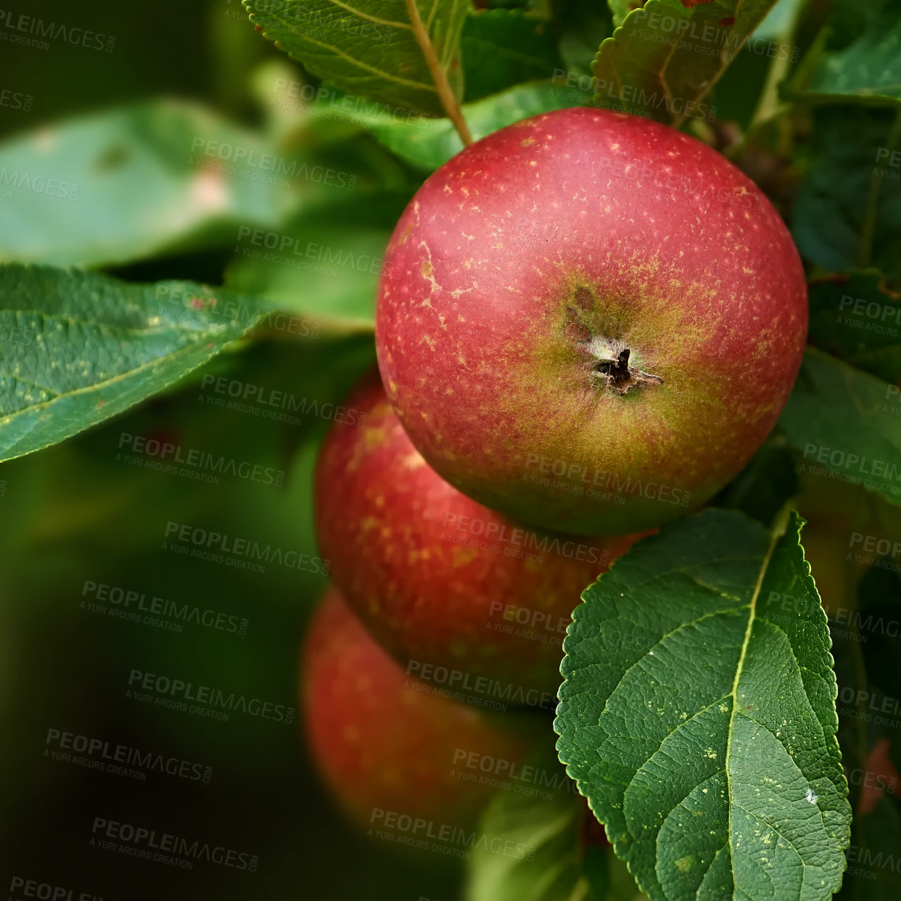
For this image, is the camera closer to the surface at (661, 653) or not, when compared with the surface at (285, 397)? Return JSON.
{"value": true}
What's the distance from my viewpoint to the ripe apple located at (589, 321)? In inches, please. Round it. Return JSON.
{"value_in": 10}
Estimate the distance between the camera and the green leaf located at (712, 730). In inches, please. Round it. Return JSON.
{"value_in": 10}
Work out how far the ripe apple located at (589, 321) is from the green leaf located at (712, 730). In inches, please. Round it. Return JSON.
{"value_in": 3}
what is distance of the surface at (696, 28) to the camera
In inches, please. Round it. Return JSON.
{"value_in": 11}
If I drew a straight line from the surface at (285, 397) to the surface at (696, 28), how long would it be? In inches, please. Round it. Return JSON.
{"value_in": 6}
